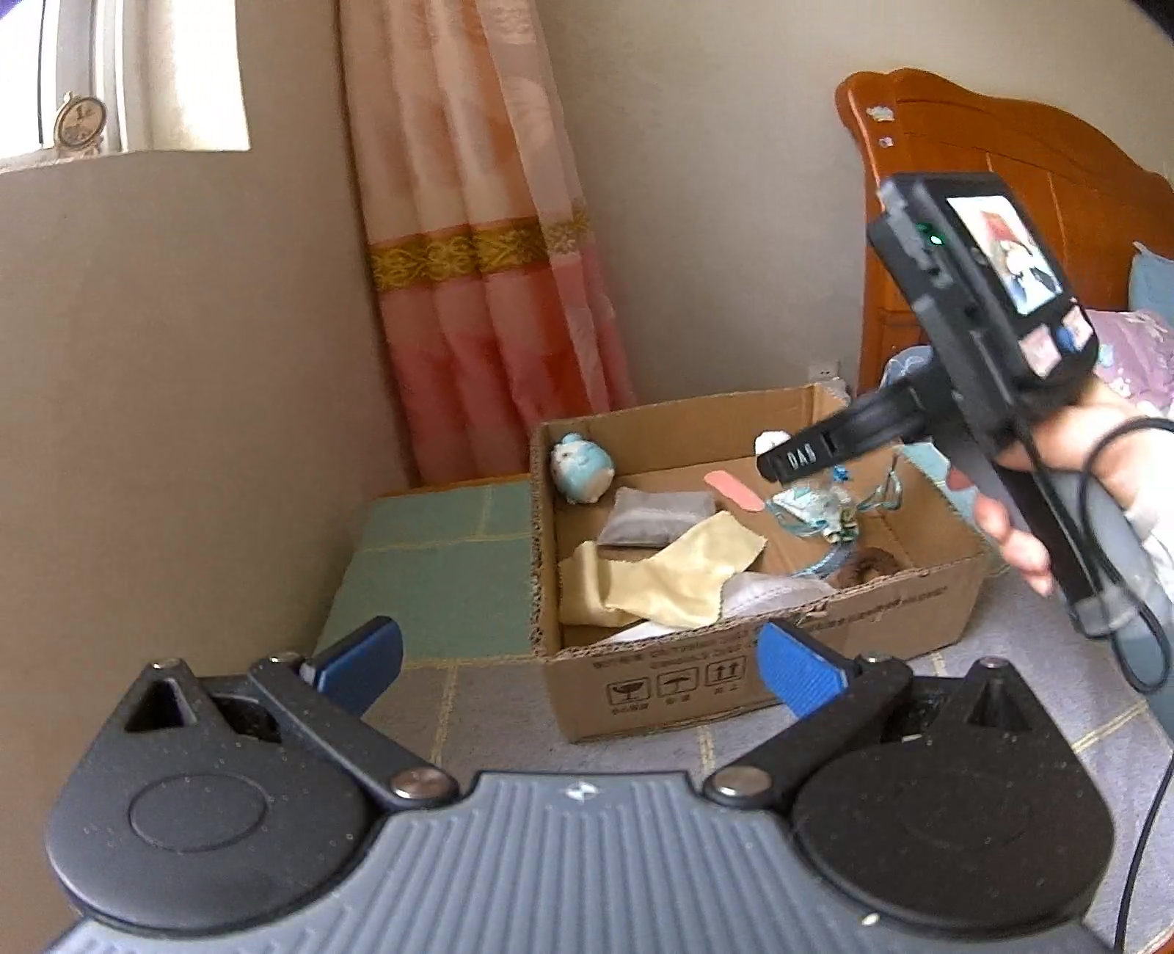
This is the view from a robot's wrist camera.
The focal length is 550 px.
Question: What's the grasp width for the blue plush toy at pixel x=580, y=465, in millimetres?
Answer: Just about 53 millimetres.

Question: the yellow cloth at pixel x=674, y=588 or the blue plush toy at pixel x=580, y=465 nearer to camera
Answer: The yellow cloth is nearer.

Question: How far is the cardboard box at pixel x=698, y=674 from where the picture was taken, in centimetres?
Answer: Estimated at 25.1 centimetres.

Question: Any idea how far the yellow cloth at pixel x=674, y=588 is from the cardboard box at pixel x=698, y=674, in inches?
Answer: About 3.1 inches apart.

